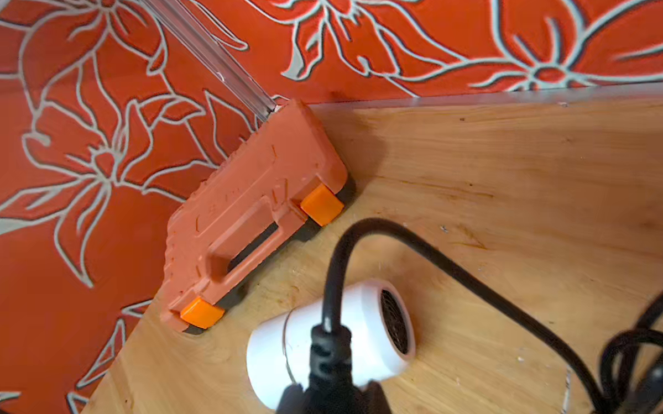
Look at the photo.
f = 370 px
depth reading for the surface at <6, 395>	54.1 centimetres.
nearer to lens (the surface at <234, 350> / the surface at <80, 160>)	The surface at <234, 350>.
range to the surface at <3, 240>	51.5 centimetres.
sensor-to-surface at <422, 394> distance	27.0 centimetres.
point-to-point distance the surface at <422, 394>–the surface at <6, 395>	60.5 centimetres.
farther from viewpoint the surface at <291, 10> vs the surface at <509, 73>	The surface at <291, 10>.
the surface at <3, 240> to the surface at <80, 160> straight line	13.9 centimetres.
